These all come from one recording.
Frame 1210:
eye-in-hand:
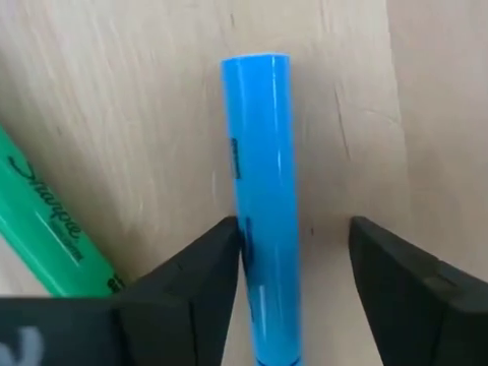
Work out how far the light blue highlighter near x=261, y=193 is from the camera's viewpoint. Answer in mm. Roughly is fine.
78mm
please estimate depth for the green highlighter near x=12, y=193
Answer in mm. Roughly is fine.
83mm
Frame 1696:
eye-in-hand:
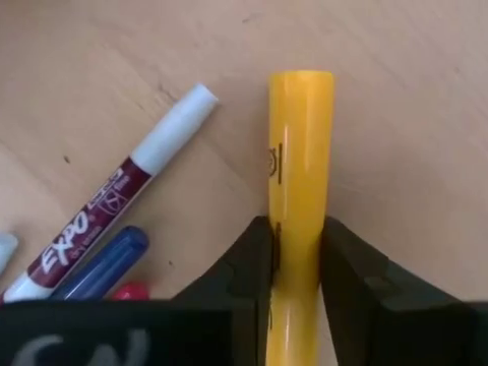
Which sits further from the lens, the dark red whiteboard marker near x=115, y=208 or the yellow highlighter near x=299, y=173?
the dark red whiteboard marker
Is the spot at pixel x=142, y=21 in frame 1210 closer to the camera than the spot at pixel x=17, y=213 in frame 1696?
yep
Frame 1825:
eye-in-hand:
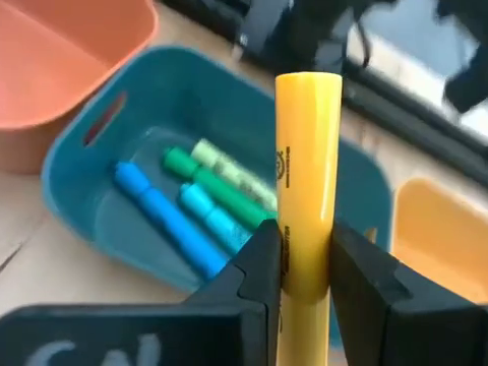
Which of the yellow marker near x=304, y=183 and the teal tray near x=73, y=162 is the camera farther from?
the teal tray
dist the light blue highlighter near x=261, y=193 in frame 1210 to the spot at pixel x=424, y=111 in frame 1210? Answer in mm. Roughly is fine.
48mm
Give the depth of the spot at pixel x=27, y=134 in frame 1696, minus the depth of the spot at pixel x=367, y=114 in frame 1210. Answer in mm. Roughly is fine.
35mm
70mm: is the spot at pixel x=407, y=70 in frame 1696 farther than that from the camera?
yep
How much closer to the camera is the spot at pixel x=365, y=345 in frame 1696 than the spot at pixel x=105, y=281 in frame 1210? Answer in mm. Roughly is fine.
26mm
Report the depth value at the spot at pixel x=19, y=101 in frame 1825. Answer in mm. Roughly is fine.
266mm
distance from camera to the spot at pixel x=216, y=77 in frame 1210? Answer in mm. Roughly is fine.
83mm
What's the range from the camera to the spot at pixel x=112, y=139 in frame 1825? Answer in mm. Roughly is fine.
228mm
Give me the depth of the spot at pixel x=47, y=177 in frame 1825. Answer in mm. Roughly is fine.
161mm
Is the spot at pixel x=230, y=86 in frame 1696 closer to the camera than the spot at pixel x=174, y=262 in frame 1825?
yep
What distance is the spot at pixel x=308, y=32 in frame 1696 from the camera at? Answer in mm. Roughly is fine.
110mm
